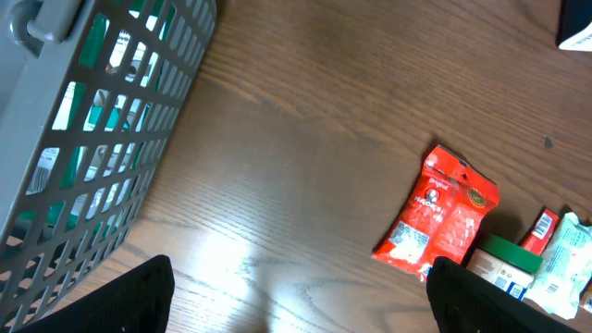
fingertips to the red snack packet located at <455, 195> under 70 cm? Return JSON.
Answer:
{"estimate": true}
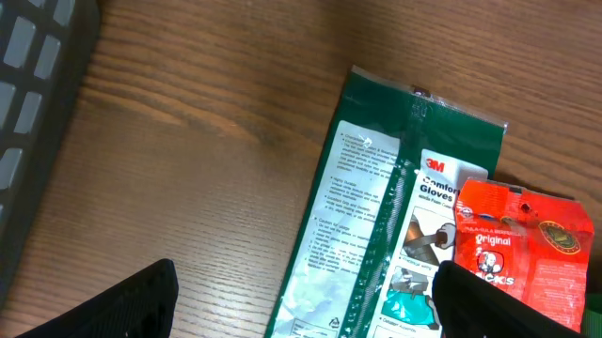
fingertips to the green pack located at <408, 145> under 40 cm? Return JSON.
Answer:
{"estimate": true}
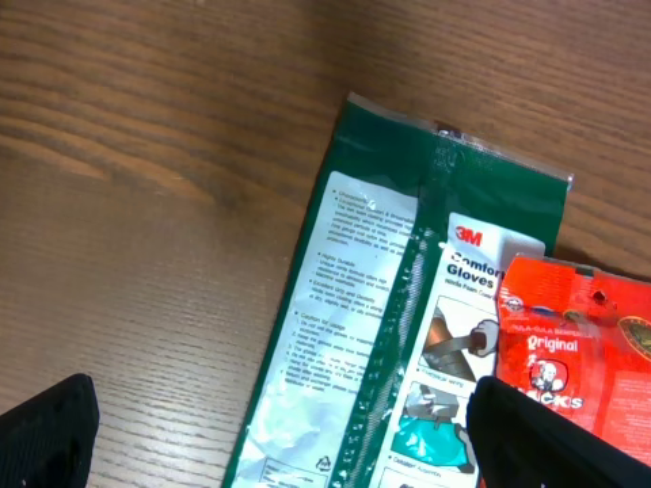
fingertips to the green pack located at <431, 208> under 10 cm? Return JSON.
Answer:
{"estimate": false}
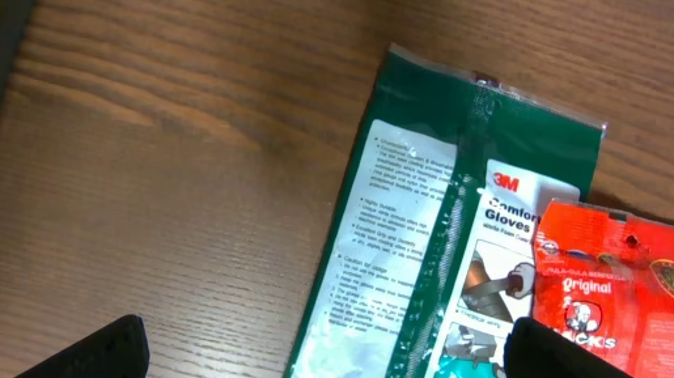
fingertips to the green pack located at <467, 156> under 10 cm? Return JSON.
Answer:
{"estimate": false}
